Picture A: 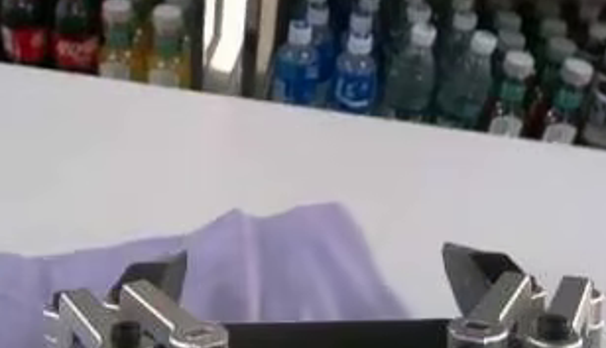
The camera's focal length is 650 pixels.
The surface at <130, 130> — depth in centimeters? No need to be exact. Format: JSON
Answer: {"estimate_cm": 30}
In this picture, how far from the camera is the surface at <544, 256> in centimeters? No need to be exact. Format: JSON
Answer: {"estimate_cm": 26}
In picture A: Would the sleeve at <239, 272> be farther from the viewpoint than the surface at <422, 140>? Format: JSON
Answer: {"estimate": false}
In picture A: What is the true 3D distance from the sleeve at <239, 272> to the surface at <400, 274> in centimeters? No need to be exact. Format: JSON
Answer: {"estimate_cm": 6}
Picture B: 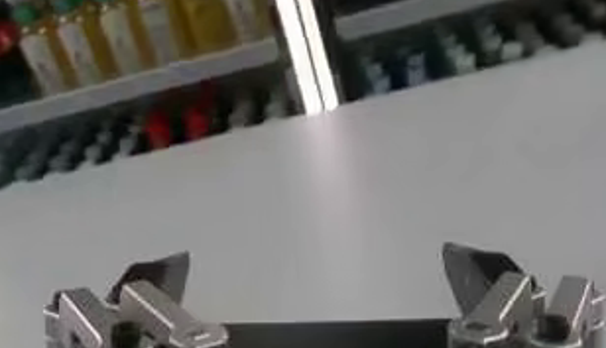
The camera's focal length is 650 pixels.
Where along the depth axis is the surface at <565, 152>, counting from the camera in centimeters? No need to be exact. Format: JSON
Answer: {"estimate_cm": 42}
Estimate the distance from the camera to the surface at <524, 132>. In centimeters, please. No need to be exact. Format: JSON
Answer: {"estimate_cm": 46}
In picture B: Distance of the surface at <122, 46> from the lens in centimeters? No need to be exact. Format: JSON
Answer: {"estimate_cm": 110}
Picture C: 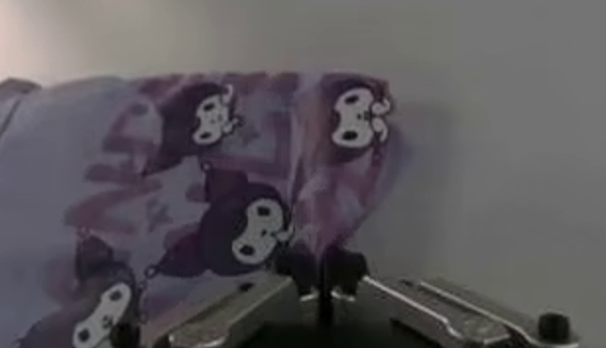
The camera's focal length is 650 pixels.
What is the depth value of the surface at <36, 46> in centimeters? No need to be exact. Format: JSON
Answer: {"estimate_cm": 43}
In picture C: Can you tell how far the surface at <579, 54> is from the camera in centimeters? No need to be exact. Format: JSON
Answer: {"estimate_cm": 23}
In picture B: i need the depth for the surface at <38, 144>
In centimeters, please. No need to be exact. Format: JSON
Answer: {"estimate_cm": 139}
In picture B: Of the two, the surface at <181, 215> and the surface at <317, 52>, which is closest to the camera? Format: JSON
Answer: {"estimate": "surface at <181, 215>"}
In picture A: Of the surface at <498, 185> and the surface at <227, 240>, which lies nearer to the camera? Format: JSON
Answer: {"estimate": "surface at <227, 240>"}
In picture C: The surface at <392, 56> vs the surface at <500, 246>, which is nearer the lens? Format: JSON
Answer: {"estimate": "surface at <500, 246>"}
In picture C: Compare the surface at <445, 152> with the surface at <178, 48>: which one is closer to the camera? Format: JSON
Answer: {"estimate": "surface at <445, 152>"}
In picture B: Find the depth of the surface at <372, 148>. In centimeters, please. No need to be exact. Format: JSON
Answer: {"estimate_cm": 50}
